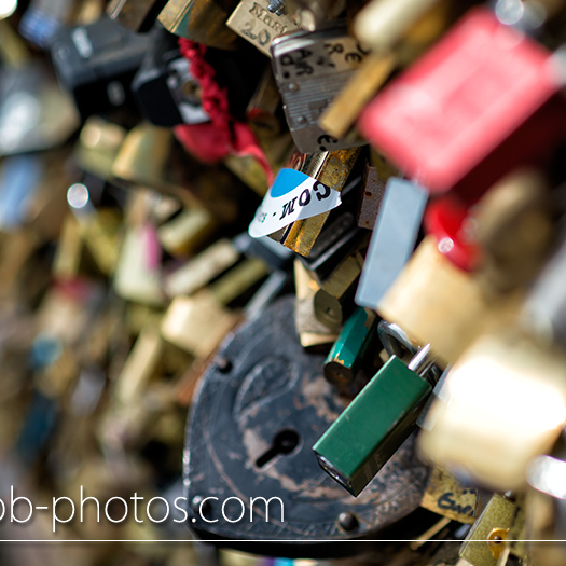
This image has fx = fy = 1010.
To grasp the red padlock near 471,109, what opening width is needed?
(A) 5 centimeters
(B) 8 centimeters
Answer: A
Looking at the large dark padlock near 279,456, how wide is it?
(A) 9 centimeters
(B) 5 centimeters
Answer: A
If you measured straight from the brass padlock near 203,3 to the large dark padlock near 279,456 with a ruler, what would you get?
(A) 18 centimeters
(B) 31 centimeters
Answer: A
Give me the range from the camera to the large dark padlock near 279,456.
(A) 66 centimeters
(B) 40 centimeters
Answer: B
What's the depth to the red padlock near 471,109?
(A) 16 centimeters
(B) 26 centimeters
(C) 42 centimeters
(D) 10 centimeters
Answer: B
